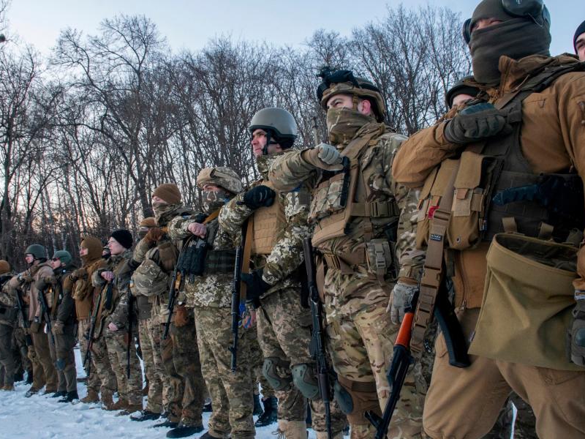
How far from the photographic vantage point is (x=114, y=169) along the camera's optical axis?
921 inches

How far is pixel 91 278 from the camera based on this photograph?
25.5 ft

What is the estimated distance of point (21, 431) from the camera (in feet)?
19.5

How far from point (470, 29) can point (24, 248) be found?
22010 millimetres

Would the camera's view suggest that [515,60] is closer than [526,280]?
No

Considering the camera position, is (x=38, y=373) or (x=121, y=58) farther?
(x=121, y=58)

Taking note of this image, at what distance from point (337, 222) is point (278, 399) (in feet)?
5.63

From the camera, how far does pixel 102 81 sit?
18831 millimetres

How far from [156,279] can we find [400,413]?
155 inches

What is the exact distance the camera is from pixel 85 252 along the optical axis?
28.0ft

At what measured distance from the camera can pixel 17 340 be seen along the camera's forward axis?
10359 millimetres

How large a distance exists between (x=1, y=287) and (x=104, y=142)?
38.5ft

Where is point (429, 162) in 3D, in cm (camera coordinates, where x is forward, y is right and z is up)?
(214, 57, 24)

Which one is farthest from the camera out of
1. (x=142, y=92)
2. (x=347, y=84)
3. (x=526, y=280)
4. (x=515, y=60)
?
(x=142, y=92)

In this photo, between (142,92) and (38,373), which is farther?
(142,92)

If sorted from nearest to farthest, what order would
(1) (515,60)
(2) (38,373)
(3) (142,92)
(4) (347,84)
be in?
(1) (515,60) → (4) (347,84) → (2) (38,373) → (3) (142,92)

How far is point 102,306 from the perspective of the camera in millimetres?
7523

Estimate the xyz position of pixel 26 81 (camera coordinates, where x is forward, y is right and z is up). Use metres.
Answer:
(21.11, -10.96, 5.68)

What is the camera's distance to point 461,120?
1922mm

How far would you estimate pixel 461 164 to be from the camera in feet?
6.47

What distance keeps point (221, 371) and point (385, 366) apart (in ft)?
7.63

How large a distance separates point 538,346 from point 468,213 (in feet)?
1.69

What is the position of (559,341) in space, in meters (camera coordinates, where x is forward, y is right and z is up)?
(1.59, 0.82, -0.38)
